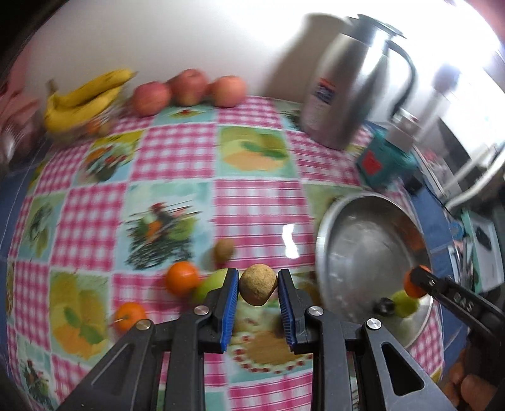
Input: will need to grip the rough brown kiwi at pixel (258, 285), how wide is it
(a) 5 mm (b) 10 mm (c) 23 mm
Output: (c)
Input: Tell me which of the steel bowl at pixel (328, 228) and the glossy checked worktop at pixel (177, 152) is more distant from the lens.
(a) the steel bowl (b) the glossy checked worktop
Output: (b)
Input: If you measured straight from the rough brown kiwi at pixel (258, 285) to the glossy checked worktop at pixel (177, 152) with a ruler, what would you get?
(a) 567 mm (b) 366 mm (c) 236 mm (d) 879 mm
Output: (c)
